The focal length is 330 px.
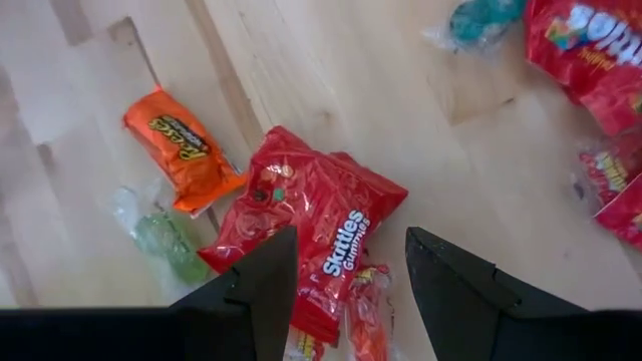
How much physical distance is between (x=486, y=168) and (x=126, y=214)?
196 mm

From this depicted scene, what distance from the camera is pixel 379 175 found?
0.161 m

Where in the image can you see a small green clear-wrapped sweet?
(165,236)

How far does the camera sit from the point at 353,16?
0.567 feet

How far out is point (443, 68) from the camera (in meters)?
0.165

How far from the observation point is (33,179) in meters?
0.194

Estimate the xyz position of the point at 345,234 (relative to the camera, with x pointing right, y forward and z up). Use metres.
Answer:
(0.010, 0.143, -0.022)

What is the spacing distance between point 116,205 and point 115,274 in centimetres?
4.0

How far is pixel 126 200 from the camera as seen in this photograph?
0.607 ft

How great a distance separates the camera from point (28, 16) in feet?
0.658

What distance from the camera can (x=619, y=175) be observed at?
0.145m

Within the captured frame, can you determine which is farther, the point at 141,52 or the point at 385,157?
the point at 141,52

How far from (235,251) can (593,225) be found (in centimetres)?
17.0

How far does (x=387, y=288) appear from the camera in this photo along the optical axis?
15.9 cm

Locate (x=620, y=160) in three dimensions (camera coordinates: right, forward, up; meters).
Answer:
(0.135, 0.146, 0.010)

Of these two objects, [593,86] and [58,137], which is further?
[58,137]

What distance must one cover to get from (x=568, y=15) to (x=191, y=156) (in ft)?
0.615
